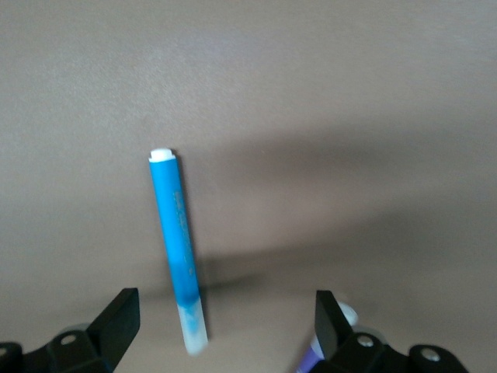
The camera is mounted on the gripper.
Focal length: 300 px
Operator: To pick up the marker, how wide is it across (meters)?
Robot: 0.016 m.
